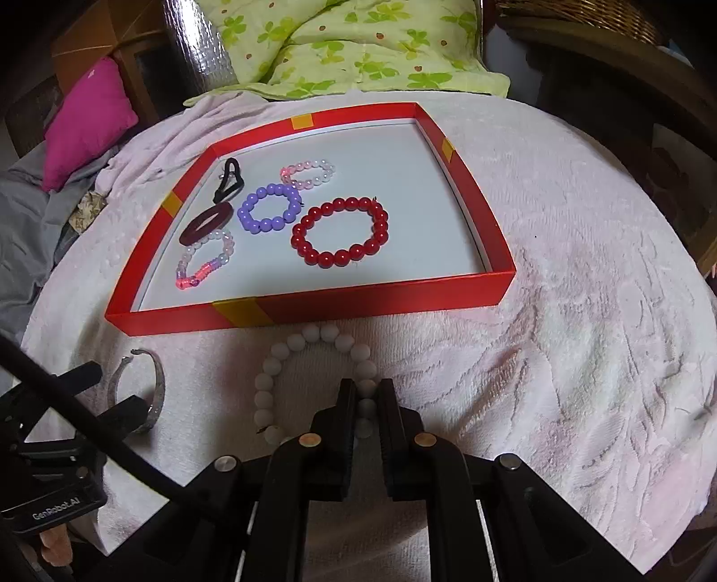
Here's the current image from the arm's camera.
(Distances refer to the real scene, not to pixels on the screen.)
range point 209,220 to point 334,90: 45.5 centimetres
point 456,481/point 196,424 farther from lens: point 196,424
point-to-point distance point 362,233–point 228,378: 11.9 centimetres
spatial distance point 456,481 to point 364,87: 62.1 centimetres
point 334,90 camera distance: 43.0 centimetres
